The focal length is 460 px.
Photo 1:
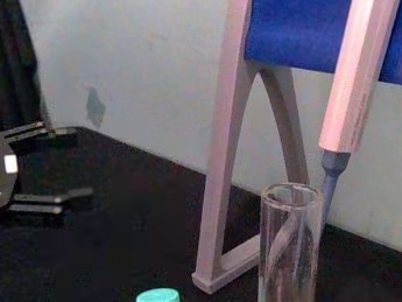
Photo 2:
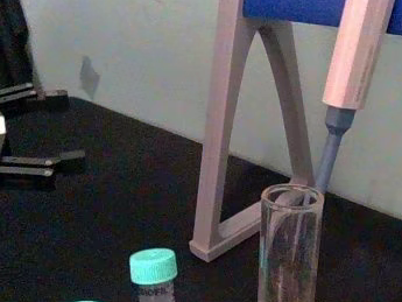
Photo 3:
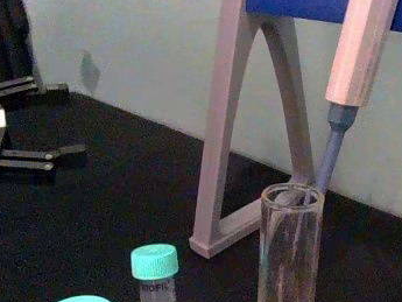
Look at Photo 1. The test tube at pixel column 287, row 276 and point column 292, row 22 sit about 25 centimeters from each other.
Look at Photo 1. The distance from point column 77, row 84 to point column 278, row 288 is 82 centimeters.
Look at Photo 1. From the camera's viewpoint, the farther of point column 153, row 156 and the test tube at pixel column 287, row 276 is point column 153, row 156.
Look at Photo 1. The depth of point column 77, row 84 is 89 centimeters.
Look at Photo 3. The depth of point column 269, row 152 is 56 centimeters.
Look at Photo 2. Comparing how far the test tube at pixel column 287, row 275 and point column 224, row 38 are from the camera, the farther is point column 224, row 38.
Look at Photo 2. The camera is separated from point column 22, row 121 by 80 centimeters.
